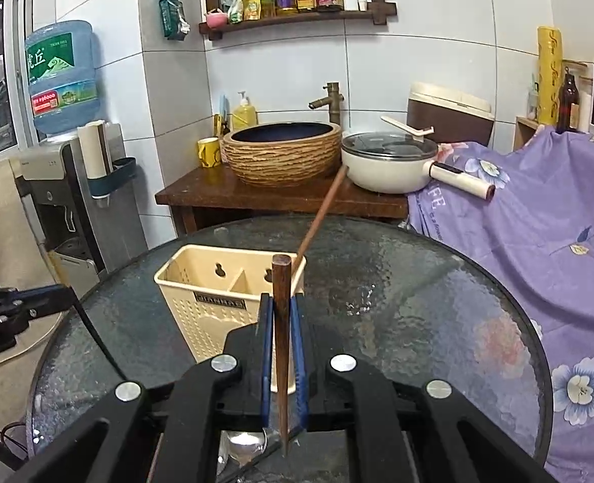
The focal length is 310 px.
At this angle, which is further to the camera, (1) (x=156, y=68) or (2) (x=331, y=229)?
(1) (x=156, y=68)

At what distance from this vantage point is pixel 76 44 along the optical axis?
66.0 cm

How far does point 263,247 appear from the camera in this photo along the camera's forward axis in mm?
643

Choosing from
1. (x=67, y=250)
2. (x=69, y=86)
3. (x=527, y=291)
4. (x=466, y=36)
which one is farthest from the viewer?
(x=67, y=250)

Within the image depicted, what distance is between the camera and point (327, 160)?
90.7 centimetres

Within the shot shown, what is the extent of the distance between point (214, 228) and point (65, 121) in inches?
26.37

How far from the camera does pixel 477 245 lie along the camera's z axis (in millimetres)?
664

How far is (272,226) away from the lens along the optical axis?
0.723 meters

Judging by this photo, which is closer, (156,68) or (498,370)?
(498,370)

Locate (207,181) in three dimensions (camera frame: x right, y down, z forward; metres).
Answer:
(-0.309, -0.205, 1.031)

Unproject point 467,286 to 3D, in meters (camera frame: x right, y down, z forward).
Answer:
(0.296, 0.082, 0.479)

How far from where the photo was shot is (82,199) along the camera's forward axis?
0.825 m

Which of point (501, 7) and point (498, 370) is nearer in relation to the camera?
point (498, 370)

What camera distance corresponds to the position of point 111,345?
40.3 cm

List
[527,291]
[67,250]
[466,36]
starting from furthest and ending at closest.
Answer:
1. [67,250]
2. [466,36]
3. [527,291]

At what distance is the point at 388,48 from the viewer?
964 millimetres

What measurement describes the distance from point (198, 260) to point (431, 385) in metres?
0.319

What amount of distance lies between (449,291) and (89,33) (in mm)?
1271

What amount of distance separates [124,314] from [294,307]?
47.2cm

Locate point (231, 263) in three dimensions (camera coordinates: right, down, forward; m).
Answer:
(-0.073, 0.025, 0.342)

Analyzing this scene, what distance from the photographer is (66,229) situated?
3.139ft

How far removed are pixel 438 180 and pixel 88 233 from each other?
108.2cm

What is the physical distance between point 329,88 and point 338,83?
3.8cm
